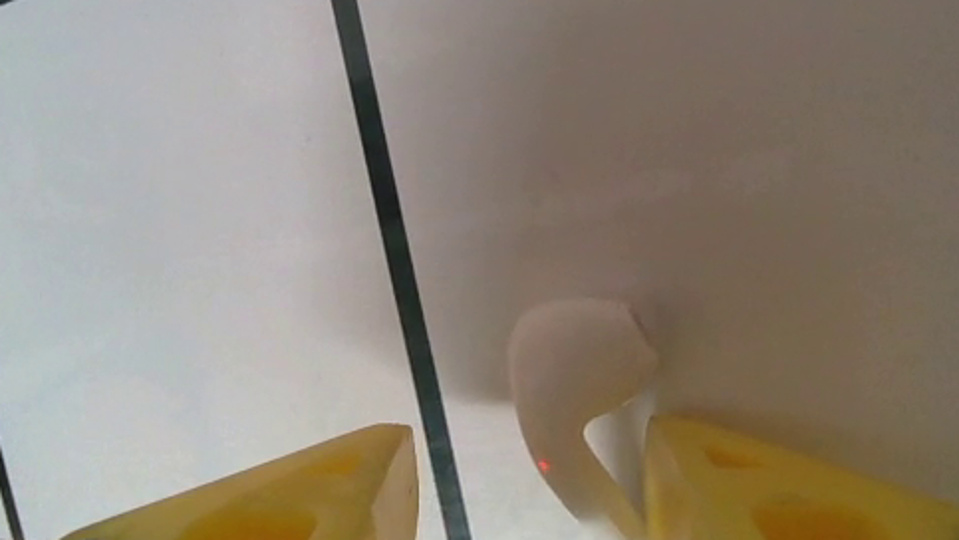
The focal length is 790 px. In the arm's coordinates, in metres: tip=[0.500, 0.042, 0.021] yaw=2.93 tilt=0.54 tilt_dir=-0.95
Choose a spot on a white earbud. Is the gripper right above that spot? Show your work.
White earbud: pixel (582, 358)
Spot straight below the gripper: (531, 462)
Gap right in the image ≈ 0.006 m
Gap up in the image ≈ 0.012 m
Image right, in the arm's axes = (cos(yaw), sin(yaw)) = (cos(2.93), sin(2.93)) = (-0.978, 0.210)
Image up, in the arm's axes = (-sin(yaw), cos(yaw)) = (-0.210, -0.978)
Move = gap right × image right + gap up × image up = 0.006 × (-0.978, 0.210) + 0.012 × (-0.210, -0.978) = (-0.008, -0.010) m
New position = tip + move = (0.500, 0.042) + (-0.008, -0.010) = (0.492, 0.032) m
Length of the move = √((-0.008)² + (-0.010)²) = 0.013 m
Lined up (within 0.02 m)? 0.013 < 0.02, so yes
